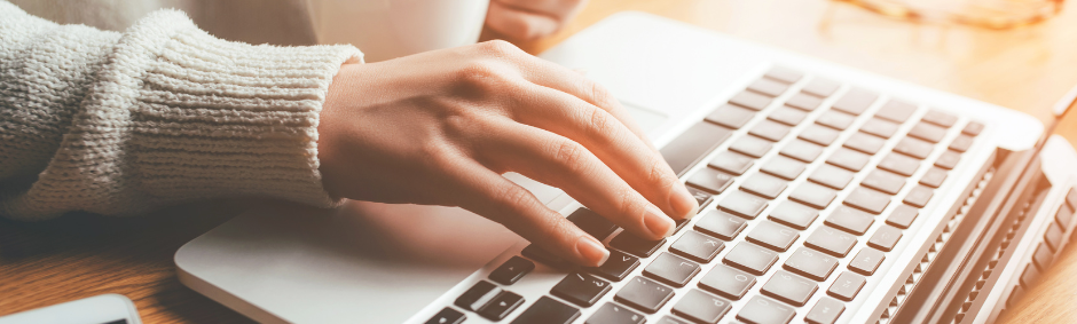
Prompt: What is the depth value of the keyboard key at x=693, y=145? No need to be exact. Reply in plain English.
Response: Roughly 51 cm from the viewpoint.

Prompt: Length of the straight line joining the keyboard key at x=693, y=145 and the spot at pixel x=162, y=66? No need to be exact. Reply in plain English.
Response: About 26 cm, straight-line.

Prompt: Given 58 cm, is the spot at pixel x=162, y=66 nearer the camera than that? Reply YES or NO.
Response: YES

Prompt: Camera-to-spot at pixel x=536, y=223 range? No need to be exact. Reply in plain English.
Response: Close to 41 cm.

Prompt: From the camera, how far is the spot at pixel x=150, y=38? No need to be exact. Reply in plain English.
Response: Somewhere near 43 cm.

Prompt: camera to the spot at pixel x=138, y=68 distance pls
No need to be exact. Reply in plain English.
Response: 42 cm from the camera.

